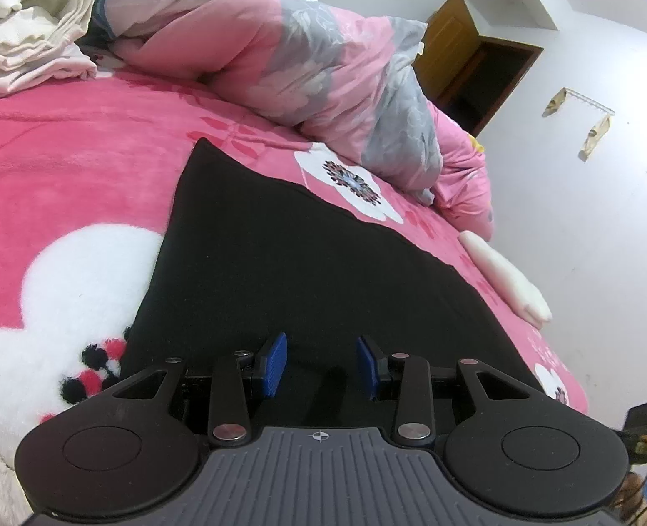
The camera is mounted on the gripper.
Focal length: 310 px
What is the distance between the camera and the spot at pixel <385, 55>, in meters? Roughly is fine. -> 0.55 m
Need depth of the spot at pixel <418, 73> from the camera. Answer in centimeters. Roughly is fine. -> 215 cm
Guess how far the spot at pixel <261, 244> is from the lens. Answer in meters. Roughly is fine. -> 0.21 m
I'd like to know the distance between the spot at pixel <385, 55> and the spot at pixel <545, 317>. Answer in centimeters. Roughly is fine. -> 74 cm
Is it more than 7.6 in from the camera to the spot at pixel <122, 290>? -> No
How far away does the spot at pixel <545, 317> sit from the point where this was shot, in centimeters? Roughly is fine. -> 66 cm
